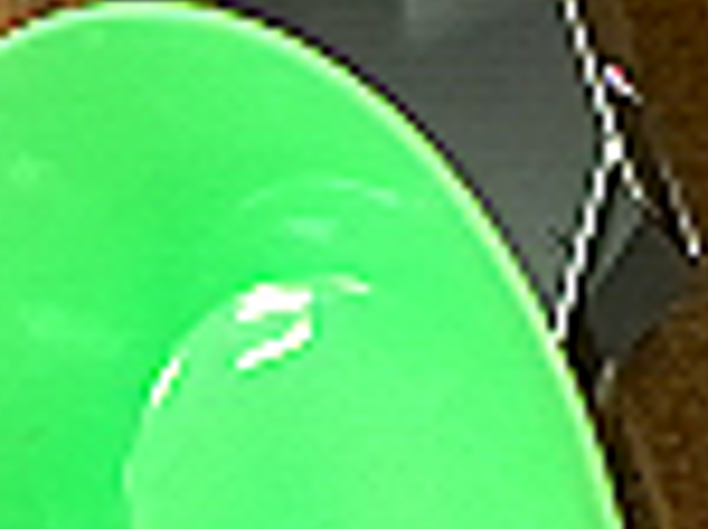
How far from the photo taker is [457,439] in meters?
0.159

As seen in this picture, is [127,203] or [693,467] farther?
[693,467]

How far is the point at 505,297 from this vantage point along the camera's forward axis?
13.6 centimetres

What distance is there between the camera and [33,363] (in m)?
0.189

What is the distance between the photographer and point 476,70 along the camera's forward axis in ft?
1.568

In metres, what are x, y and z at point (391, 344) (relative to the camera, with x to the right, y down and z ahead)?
(0.008, 0.016, 0.170)

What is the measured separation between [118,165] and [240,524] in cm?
7.9

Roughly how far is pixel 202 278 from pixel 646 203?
12.27 inches

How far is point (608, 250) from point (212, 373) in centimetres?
29.5

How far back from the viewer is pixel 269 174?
0.177 metres

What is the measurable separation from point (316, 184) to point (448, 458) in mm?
60

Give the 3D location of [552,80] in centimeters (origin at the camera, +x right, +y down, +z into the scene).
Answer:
(10.8, -10.0, 45.5)

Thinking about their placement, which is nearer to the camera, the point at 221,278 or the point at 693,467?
the point at 221,278

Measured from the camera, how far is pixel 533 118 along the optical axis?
1.498ft

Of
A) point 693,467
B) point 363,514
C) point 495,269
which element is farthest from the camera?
point 693,467

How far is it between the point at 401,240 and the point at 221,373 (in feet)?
0.180

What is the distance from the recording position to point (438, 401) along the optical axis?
0.533ft

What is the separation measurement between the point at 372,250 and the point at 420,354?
0.022 m

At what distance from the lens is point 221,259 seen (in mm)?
190

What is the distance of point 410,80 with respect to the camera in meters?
0.497

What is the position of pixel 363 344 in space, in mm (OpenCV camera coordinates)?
(2, 16, 174)

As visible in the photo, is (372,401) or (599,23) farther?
(599,23)

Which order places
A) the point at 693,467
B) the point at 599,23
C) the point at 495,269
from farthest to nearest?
the point at 693,467 → the point at 599,23 → the point at 495,269
